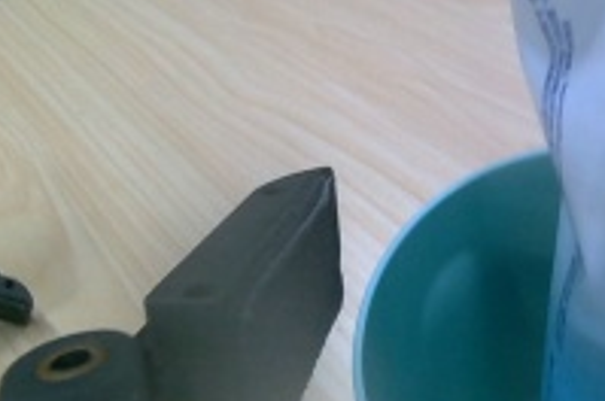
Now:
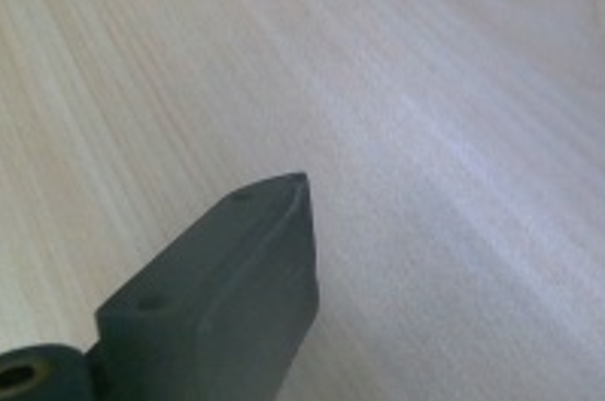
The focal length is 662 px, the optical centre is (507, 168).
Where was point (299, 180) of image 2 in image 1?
on the gripper
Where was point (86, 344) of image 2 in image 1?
on the gripper
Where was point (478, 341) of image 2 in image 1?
out of view
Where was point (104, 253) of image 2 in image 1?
out of view
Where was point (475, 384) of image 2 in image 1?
out of view
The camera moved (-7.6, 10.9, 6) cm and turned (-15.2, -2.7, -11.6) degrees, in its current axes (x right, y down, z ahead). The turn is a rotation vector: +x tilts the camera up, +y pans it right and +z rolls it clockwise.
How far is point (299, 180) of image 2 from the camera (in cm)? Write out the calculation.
In image 1: it moves with the camera, so can't triangulate
Depth ~ 9.3 cm
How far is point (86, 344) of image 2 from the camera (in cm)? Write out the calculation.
In image 1: it moves with the camera, so can't triangulate
Depth ~ 11.5 cm
